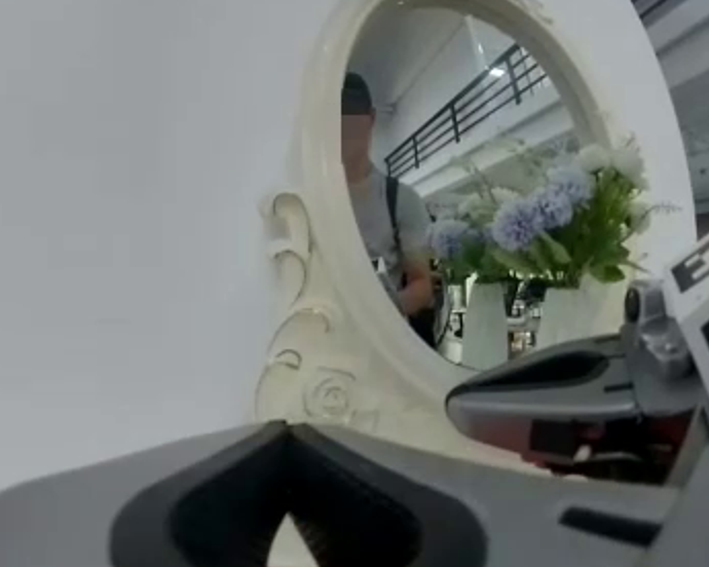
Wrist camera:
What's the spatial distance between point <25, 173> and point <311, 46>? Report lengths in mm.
497 mm
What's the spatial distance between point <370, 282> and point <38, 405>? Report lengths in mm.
574 mm
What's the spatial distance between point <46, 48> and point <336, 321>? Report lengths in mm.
707 mm
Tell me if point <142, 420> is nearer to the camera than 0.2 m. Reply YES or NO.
NO
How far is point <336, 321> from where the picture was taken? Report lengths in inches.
13.3 in
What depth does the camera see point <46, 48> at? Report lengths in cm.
30.0 cm
